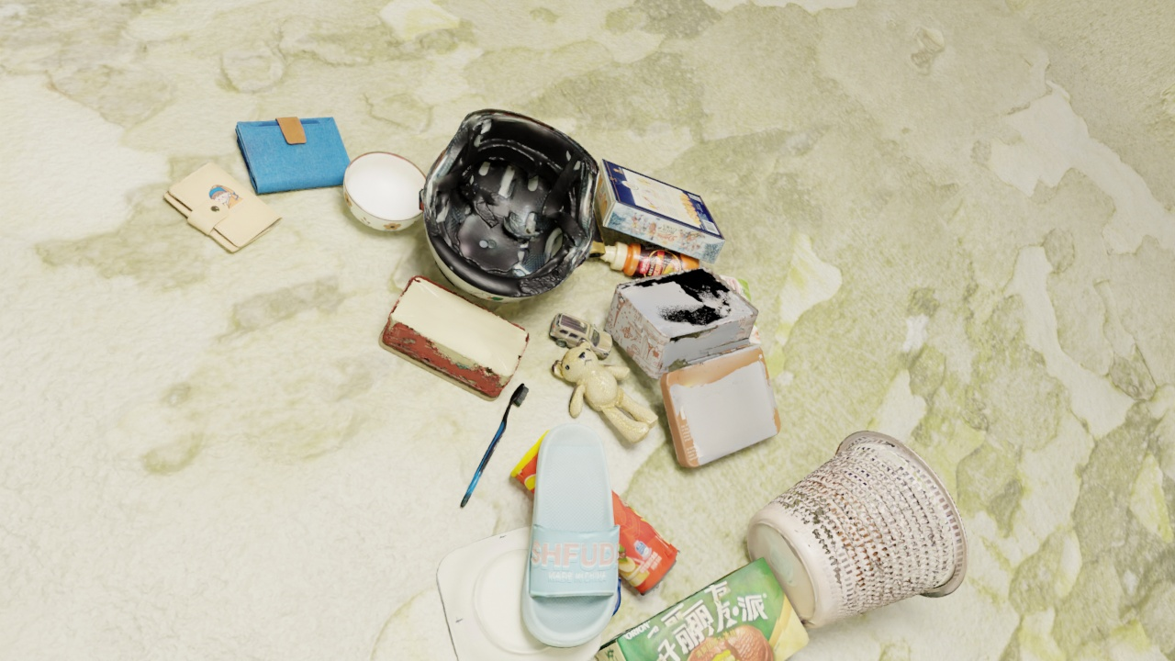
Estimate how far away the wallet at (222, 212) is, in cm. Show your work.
Edge pixels: (183, 178), (257, 237)
Real span ~ 11.7 cm
Span in pixels = sqrt((257 - 183)**2 + (237 - 178)**2) = 95 px
Focal length ~ 840 px
Depth = focal length * real span / span in pixels = 840 * 11.7 / 95 = 103.5 cm
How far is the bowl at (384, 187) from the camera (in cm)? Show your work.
Edge pixels: (342, 183), (425, 183)
Real span ~ 11.0 cm
Span in pixels = 425 - 342 = 83 px
Depth = focal length * real span / span in pixels = 840 * 11.0 / 83 = 111.3 cm
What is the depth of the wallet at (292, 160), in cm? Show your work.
Edge pixels: (242, 155), (348, 156)
Real span ~ 14.1 cm
Span in pixels = sqrt((348 - 242)**2 + (156 - 155)**2) = 106 px
Depth = focal length * real span / span in pixels = 840 * 14.1 / 106 = 111.7 cm
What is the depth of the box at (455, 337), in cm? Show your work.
Edge pixels: (393, 306), (517, 368)
Real span ~ 17.2 cm
Span in pixels = sqrt((517 - 393)**2 + (368 - 306)**2) = 139 px
Depth = focal length * real span / span in pixels = 840 * 17.2 / 139 = 103.9 cm
